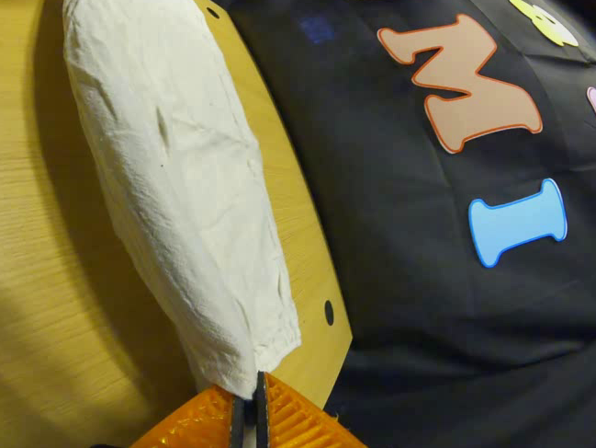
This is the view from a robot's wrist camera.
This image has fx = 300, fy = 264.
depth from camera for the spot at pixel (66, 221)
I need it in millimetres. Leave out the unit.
134
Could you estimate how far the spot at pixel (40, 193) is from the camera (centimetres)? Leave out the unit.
12.0
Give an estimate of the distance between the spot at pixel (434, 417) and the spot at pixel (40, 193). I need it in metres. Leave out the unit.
0.965
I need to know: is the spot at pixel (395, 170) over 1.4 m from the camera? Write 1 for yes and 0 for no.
0
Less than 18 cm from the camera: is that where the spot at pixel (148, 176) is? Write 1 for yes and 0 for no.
1
